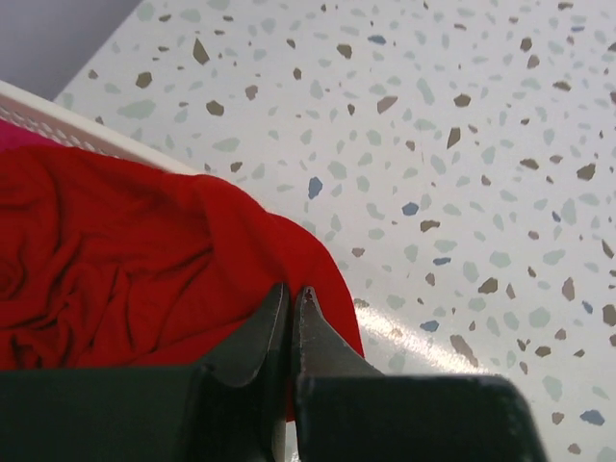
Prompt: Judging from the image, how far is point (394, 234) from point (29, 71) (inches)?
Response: roughly 14.3 inches

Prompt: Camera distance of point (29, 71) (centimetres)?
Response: It's 33.9 centimetres away.

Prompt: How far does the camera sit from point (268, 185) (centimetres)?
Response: Estimated at 33.6 centimetres.

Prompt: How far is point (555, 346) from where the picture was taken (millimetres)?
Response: Roughly 314 millimetres from the viewpoint.

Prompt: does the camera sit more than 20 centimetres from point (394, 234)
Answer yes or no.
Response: yes

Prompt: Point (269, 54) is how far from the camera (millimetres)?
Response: About 377 millimetres.

